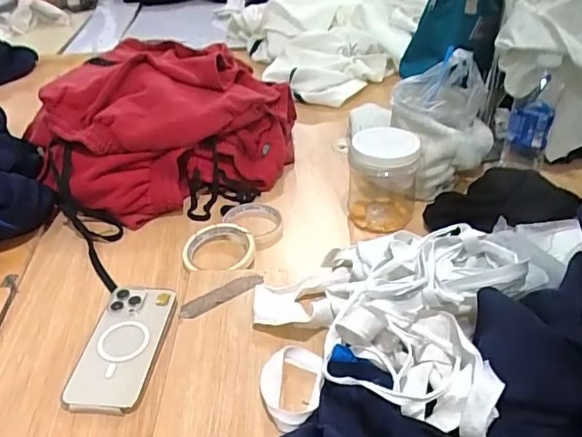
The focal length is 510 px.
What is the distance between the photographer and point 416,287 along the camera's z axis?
1.417 ft

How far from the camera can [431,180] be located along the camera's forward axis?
2.456 feet

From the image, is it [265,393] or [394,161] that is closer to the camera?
[265,393]

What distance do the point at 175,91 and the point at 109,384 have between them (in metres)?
0.44

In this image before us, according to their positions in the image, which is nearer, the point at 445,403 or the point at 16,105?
the point at 445,403

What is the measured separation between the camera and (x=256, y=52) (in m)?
1.38

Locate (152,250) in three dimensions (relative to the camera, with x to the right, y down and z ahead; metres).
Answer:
(-0.196, 0.046, 0.716)

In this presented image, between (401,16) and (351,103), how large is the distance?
36.9cm

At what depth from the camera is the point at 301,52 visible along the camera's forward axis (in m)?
1.15

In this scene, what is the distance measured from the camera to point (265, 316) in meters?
0.52

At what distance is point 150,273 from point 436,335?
40.0 centimetres

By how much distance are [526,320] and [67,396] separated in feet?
1.40

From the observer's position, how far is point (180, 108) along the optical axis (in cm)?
75.2

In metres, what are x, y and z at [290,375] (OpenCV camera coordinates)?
(0.000, 0.148, 0.480)

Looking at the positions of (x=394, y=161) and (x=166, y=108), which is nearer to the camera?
(x=394, y=161)

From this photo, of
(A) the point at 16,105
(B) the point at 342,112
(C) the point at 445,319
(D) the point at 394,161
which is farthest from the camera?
(A) the point at 16,105

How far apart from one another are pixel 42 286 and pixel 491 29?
75.0 centimetres

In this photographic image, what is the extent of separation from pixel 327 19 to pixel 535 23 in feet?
2.39

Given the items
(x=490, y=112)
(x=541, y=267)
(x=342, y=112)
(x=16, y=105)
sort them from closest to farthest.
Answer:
1. (x=541, y=267)
2. (x=490, y=112)
3. (x=342, y=112)
4. (x=16, y=105)

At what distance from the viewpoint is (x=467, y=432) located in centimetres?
37.4

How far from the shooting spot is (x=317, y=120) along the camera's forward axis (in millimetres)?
1060

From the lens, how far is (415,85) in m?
0.76

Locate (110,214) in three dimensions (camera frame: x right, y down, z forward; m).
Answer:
(-0.262, -0.005, 0.736)
